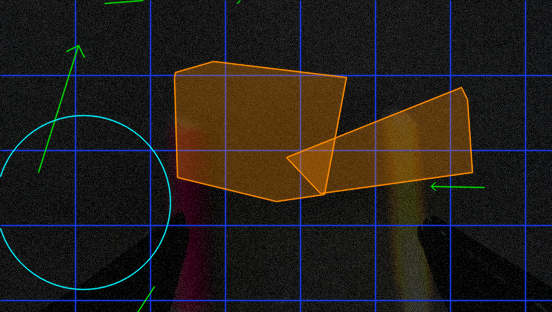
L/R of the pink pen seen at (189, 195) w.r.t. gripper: Left.
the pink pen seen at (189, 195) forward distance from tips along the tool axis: 0.126 m.
